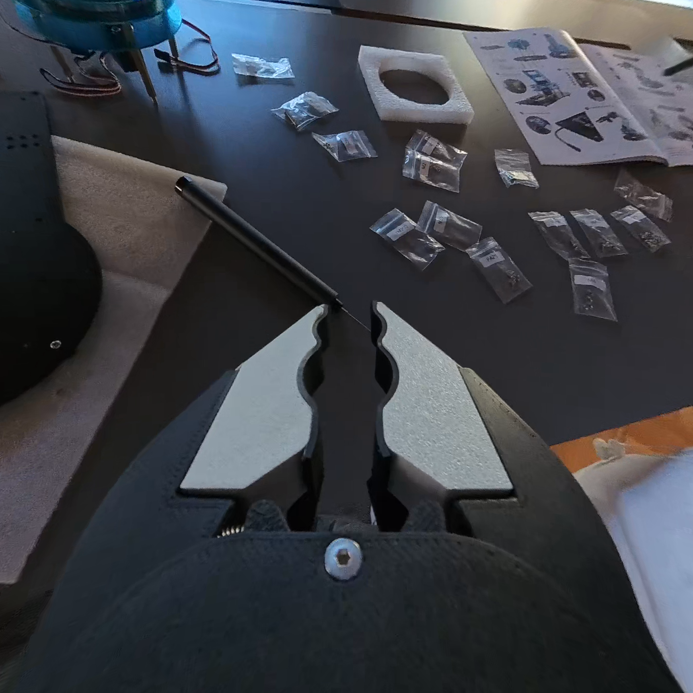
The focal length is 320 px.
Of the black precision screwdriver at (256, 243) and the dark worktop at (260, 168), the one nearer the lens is the black precision screwdriver.
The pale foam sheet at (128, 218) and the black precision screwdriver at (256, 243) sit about 100 millimeters from each other.
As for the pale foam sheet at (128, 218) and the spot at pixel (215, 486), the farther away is the pale foam sheet at (128, 218).
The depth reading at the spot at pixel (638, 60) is 531 millimeters.
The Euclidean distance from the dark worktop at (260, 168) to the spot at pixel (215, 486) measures 301 millimeters.
